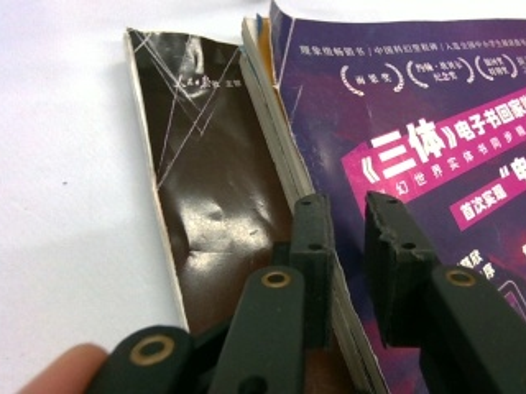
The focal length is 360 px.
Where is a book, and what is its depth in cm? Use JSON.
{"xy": [224, 212], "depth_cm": 11.6}
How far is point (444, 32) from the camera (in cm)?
17.4
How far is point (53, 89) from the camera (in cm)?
12.1
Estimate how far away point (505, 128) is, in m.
0.17
